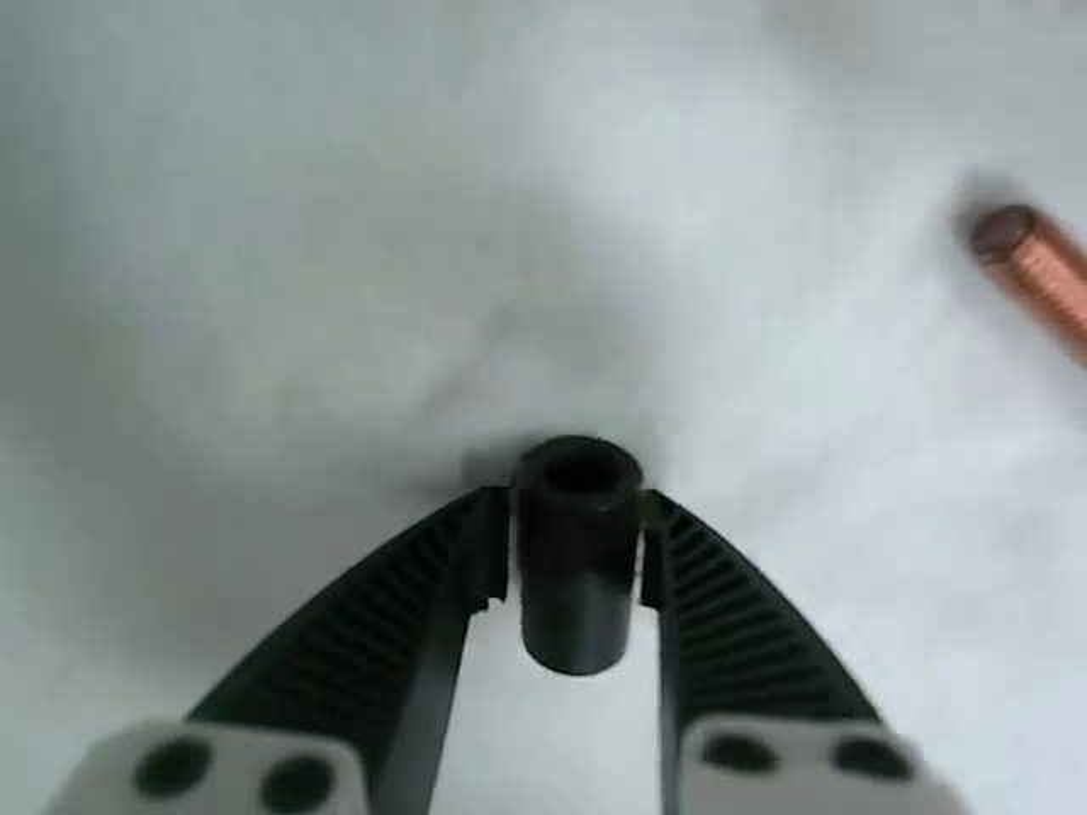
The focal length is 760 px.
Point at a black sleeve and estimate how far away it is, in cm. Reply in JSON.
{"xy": [578, 573], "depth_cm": 11.7}
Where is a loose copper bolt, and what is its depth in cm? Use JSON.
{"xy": [1036, 265], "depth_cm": 9.8}
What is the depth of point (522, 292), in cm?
10.6
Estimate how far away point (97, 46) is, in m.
0.092
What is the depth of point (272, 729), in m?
0.081
